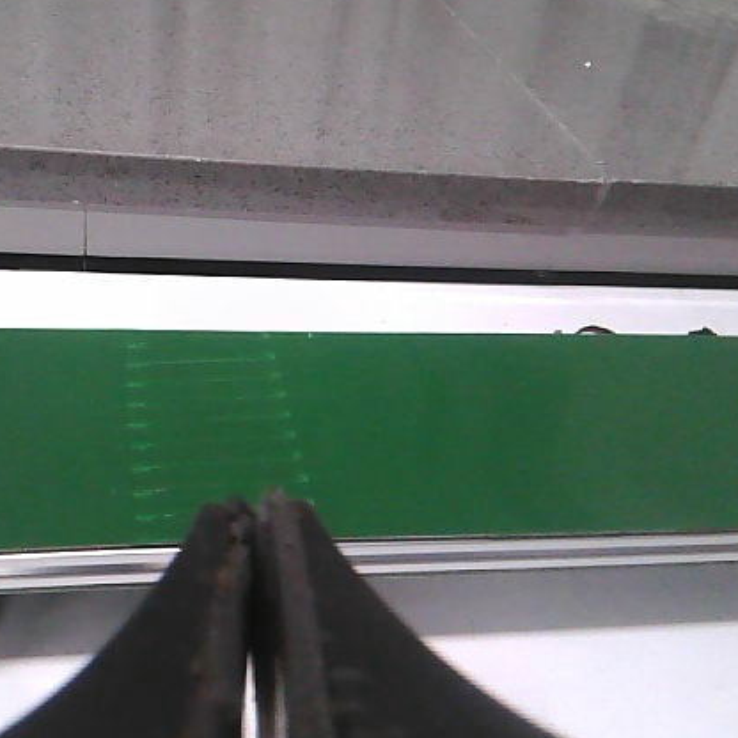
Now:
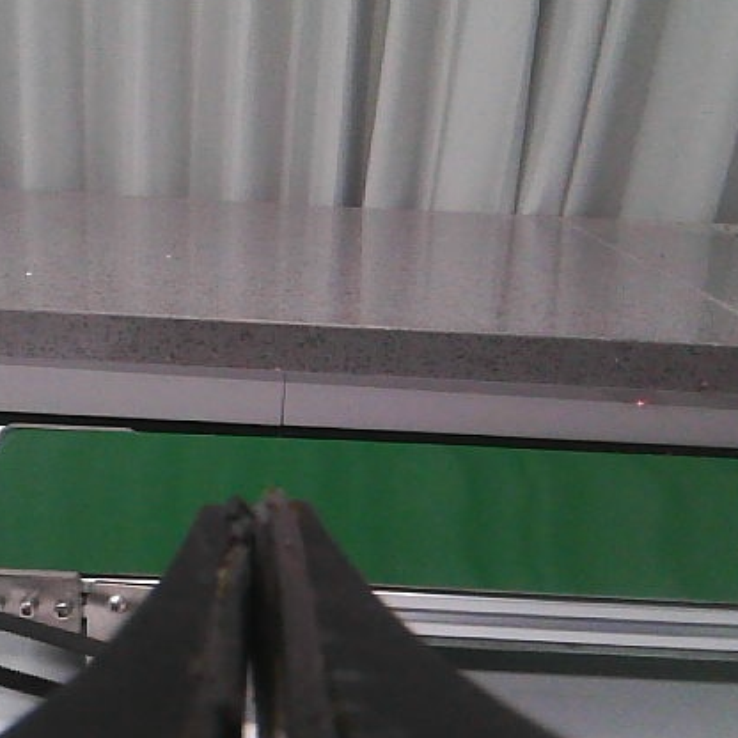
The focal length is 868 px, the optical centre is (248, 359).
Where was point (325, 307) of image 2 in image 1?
[130, 123]
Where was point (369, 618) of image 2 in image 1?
on the gripper
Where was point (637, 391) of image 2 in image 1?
[449, 222]
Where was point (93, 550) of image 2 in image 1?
out of view
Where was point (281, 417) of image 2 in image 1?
[84, 247]
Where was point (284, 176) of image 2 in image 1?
out of view
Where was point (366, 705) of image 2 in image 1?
on the gripper
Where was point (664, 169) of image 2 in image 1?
out of view
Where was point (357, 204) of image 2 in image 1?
out of view
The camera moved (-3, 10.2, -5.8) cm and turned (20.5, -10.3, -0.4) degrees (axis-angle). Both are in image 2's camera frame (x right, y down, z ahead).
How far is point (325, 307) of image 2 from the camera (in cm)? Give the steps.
In image 1: (130, 123)
Lens distortion: small
Corrected for the turn = (130, 123) rotated by (-20.5, 10.3, 0.4) degrees = (290, 441)
Disparity in y = 441 − 307 = 134 px
Pixels from centre = 441 − 359 = 82 px
Depth = (focal length × move down − pixels from centre × move ahead) ÷ disparity = (868 × 10.2 − 82 × (-5.8)) ÷ 134 = (8853.6 − (-475.6)) ÷ 134 = 9329.2 ÷ 134 = 69.6 cm
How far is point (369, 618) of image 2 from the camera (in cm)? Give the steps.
In image 1: it moves with the camera, so can't triangulate
Depth by eye ≈ 8.6 cm
